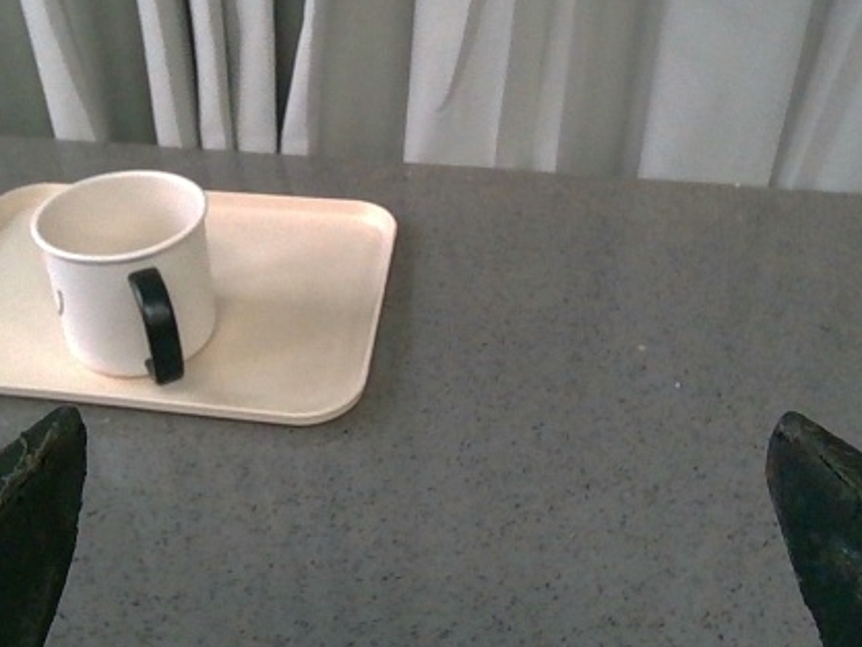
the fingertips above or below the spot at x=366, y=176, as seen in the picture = below
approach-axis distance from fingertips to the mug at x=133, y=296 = 28 cm
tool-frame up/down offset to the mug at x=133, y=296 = down by 17 cm
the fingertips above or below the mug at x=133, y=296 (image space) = below
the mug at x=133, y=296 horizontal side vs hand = left
